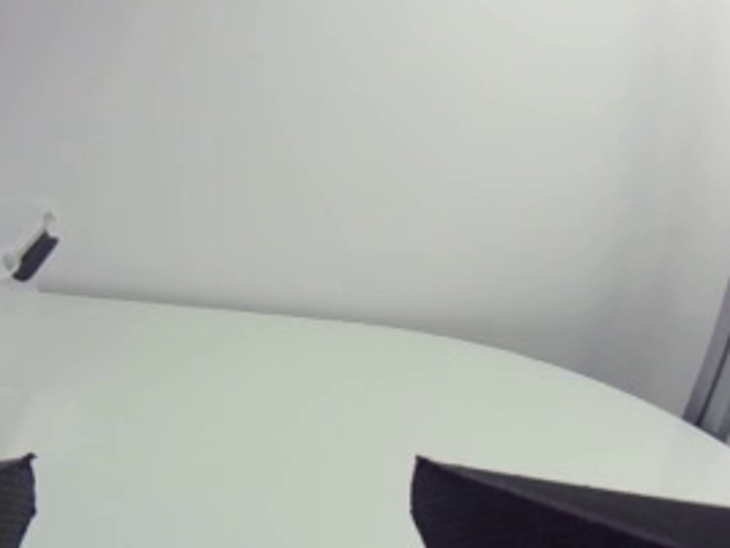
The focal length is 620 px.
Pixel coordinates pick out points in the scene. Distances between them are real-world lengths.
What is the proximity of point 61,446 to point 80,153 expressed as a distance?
41.1 centimetres

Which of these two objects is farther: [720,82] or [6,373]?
[720,82]

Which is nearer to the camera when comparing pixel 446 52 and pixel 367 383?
pixel 367 383

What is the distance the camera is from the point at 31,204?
472 millimetres

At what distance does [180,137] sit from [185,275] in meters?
0.18

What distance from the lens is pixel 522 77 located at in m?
0.75

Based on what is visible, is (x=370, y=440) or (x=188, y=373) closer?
(x=370, y=440)

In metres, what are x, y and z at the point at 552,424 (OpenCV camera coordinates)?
(0.199, 0.151, 0.611)

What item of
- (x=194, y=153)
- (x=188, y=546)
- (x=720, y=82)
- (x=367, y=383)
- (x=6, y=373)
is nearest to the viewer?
(x=188, y=546)

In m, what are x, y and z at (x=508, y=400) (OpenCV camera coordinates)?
(0.160, 0.133, 0.652)

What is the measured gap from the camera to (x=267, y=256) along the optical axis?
777mm

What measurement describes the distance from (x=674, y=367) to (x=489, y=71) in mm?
557

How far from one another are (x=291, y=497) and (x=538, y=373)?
1.328 feet

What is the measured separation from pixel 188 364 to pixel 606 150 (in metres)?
0.61

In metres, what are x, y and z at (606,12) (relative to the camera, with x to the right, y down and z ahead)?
(0.338, -0.347, 0.734)

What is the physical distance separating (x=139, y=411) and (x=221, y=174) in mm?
334

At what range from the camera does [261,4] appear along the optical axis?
0.68 meters

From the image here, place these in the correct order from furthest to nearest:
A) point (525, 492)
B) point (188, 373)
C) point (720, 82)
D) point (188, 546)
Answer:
point (720, 82)
point (188, 373)
point (188, 546)
point (525, 492)

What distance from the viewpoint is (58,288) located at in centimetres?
74.8

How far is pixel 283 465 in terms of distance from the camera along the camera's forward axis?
0.48 metres

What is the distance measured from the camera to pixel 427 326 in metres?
0.84

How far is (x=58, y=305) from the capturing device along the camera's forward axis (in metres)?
0.70

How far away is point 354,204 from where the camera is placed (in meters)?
0.77
